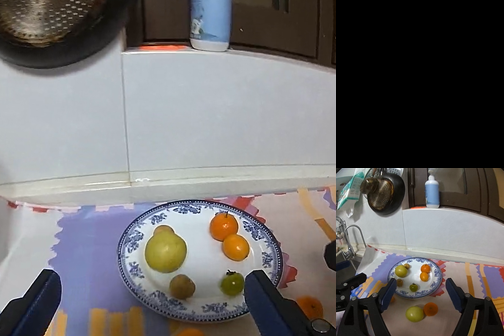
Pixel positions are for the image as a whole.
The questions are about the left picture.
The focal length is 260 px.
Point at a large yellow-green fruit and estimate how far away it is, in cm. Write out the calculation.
Location: (165, 253)
Opposite edges: (154, 270), (176, 234)
Size in pixels = sqrt((176 - 154)^2 + (270 - 234)^2) = 42 px
Actual size ≈ 5.0 cm
Distance from the camera = focal length * actual size / size in pixels = 260 * 5.0 / 42 = 31.0 cm
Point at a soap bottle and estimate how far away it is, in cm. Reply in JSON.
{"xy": [210, 0], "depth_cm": 27.2}
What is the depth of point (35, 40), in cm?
24.7
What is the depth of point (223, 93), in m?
0.349
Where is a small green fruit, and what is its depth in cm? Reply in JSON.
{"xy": [230, 283], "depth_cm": 27.0}
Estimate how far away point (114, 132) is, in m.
0.370
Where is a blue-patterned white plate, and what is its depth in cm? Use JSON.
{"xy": [132, 279], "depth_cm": 29.6}
